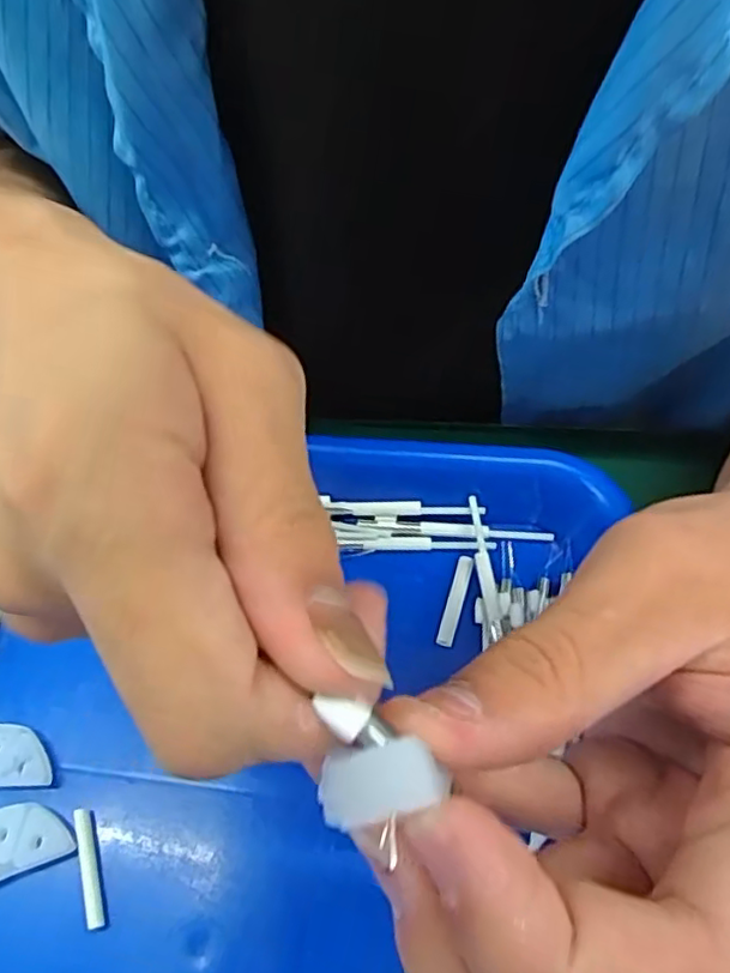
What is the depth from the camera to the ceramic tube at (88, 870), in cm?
21.1
